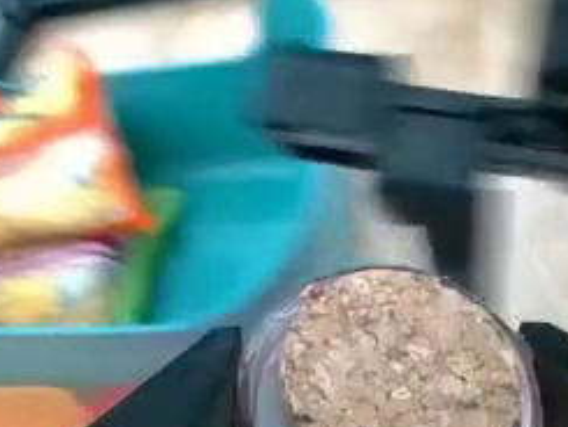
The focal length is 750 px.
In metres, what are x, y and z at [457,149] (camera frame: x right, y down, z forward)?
(0.038, -0.014, 0.162)

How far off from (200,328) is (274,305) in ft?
0.09

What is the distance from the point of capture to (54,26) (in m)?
0.59

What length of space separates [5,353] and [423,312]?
23.2 cm

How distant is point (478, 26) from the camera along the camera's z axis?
46.2cm

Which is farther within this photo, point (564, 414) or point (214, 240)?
point (214, 240)

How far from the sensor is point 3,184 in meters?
0.38

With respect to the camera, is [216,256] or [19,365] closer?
[19,365]

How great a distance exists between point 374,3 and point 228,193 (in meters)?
0.17

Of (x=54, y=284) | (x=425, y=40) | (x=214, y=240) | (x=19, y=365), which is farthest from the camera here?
(x=425, y=40)

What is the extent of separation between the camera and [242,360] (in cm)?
9.6

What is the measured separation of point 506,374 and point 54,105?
35.1 centimetres

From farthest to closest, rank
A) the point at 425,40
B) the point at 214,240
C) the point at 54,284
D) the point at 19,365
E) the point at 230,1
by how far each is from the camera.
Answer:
the point at 230,1 > the point at 425,40 > the point at 214,240 > the point at 54,284 > the point at 19,365

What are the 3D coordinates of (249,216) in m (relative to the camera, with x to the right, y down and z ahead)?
(-0.019, 0.002, 0.418)

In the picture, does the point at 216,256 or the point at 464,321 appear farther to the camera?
the point at 216,256

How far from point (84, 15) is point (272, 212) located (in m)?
0.27

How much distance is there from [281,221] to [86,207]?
0.10m

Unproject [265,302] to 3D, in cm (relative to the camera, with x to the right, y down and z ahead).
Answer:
(-0.6, 3.1, 25.9)

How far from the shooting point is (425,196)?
0.534 ft

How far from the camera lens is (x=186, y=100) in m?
0.42

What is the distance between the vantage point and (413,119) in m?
0.16

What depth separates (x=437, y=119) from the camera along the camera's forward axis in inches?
6.43

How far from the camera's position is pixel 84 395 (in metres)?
0.31
